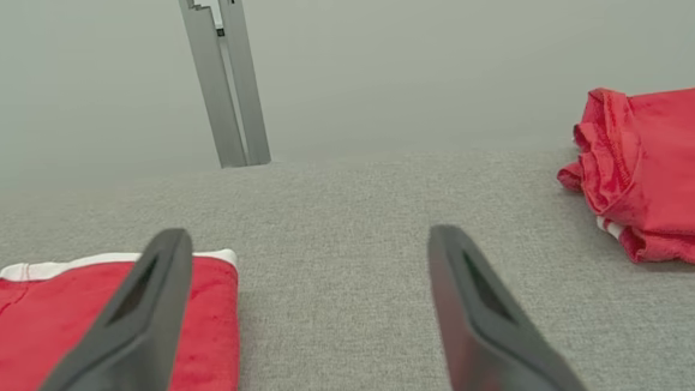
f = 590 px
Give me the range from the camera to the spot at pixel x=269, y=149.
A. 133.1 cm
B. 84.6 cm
B.
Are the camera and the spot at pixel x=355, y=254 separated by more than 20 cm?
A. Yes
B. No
A.
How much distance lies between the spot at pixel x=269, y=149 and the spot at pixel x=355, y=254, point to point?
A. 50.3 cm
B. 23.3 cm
A.
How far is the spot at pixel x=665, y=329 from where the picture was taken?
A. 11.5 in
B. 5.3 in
A.
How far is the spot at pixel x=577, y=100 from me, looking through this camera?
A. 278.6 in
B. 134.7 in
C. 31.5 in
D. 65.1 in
C.
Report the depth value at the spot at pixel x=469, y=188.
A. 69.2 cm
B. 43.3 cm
B.
